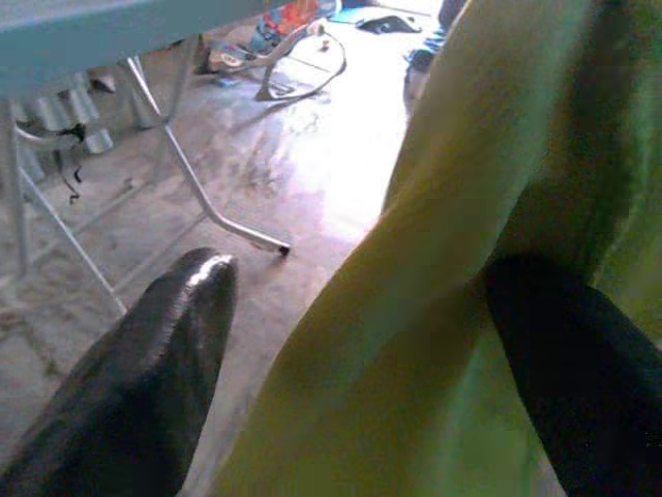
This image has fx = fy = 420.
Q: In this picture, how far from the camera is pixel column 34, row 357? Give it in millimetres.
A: 886 mm
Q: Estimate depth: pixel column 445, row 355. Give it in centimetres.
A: 9.3 cm
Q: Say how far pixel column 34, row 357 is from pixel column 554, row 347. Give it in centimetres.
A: 108.0 cm
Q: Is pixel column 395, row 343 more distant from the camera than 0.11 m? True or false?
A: false
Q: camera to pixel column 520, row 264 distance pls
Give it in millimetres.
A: 86 mm
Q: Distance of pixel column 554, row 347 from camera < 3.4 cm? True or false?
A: false
